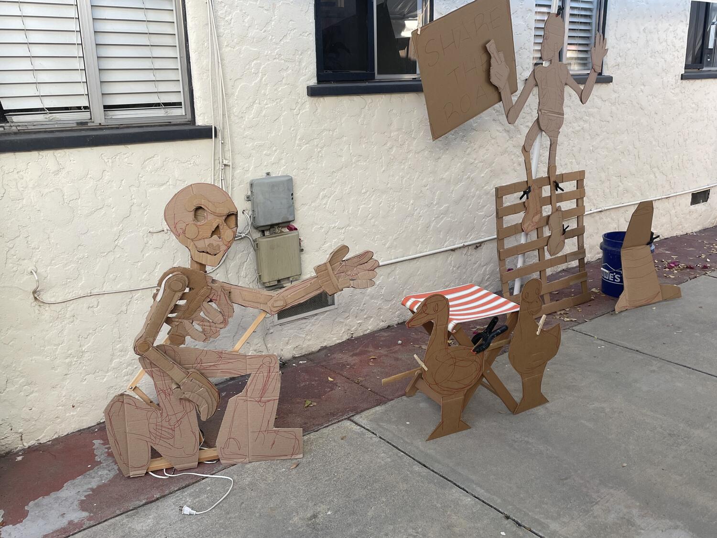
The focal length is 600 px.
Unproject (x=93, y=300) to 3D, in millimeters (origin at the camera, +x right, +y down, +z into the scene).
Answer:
(-1575, 185, 3582)

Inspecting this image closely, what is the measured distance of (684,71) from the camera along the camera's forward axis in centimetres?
713

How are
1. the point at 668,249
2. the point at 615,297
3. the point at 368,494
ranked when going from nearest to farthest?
the point at 368,494 → the point at 615,297 → the point at 668,249

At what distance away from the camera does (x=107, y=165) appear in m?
3.49

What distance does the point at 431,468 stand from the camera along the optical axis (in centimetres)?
323

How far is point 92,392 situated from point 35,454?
1.44ft

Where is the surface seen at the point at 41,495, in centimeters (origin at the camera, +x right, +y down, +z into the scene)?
(-162, 116, 308)

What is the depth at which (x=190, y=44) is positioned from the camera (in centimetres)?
369

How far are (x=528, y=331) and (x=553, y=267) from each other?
290 cm

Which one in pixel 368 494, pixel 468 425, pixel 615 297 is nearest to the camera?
pixel 368 494

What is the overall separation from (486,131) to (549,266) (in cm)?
132

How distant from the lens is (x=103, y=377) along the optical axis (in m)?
3.69

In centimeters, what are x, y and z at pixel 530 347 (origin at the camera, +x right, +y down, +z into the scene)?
(104, 47, 363)

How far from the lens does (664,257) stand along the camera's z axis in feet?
22.6

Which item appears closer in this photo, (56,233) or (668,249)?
(56,233)

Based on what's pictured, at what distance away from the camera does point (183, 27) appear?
3686mm

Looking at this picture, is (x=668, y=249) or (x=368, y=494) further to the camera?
(x=668, y=249)

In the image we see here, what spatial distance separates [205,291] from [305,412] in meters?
1.09

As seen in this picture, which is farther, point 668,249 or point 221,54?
point 668,249

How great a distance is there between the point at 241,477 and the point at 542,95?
12.2 ft

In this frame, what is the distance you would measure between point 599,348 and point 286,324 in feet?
7.94

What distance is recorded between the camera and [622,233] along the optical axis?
18.9 ft

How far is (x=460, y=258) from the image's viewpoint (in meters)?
5.47
